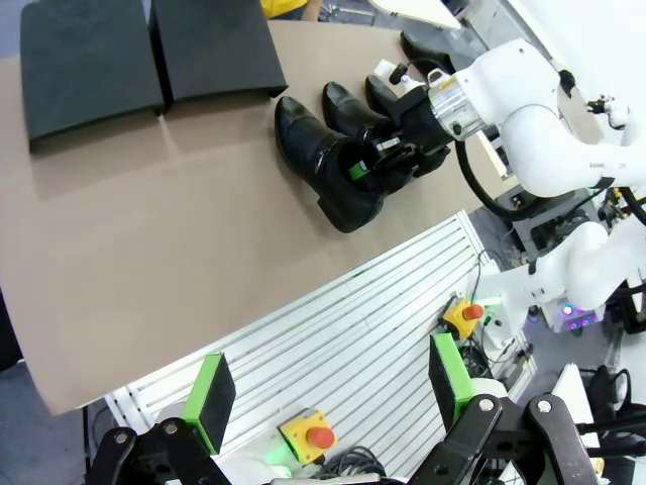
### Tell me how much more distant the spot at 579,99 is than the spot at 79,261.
1.790 m

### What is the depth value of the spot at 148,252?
0.469 m

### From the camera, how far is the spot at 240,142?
0.599 m

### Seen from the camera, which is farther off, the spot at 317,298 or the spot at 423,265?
the spot at 423,265

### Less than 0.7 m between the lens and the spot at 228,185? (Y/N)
Y

